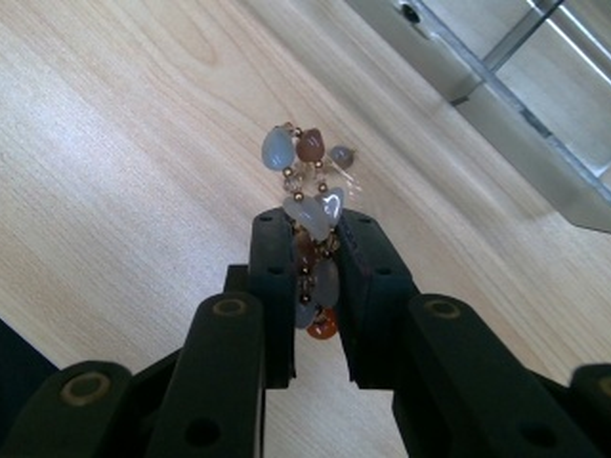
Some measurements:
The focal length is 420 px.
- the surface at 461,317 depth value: 70 mm
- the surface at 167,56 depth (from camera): 149 mm
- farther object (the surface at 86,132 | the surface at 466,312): the surface at 86,132
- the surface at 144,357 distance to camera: 163 mm
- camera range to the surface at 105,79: 149 mm
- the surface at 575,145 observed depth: 159 mm
